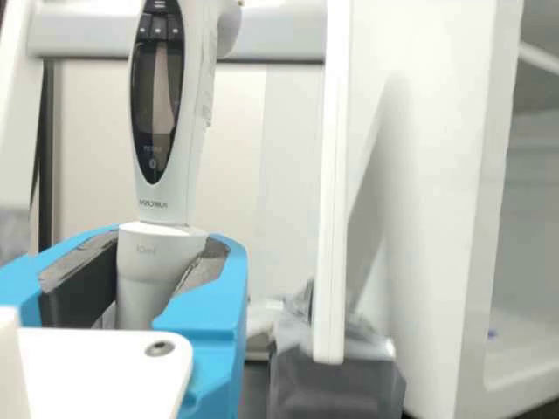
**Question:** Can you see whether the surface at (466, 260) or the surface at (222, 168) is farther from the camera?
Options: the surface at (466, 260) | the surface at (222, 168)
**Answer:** the surface at (222, 168)

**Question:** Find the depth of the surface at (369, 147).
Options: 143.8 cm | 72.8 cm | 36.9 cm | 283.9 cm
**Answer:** 36.9 cm

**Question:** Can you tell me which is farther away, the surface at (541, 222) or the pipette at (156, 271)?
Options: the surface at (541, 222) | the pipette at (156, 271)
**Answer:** the surface at (541, 222)

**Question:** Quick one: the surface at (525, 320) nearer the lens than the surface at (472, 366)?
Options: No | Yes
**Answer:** No

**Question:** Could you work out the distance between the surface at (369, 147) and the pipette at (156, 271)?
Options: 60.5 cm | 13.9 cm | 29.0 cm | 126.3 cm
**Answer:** 29.0 cm

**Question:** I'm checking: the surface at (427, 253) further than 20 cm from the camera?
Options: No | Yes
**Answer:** Yes

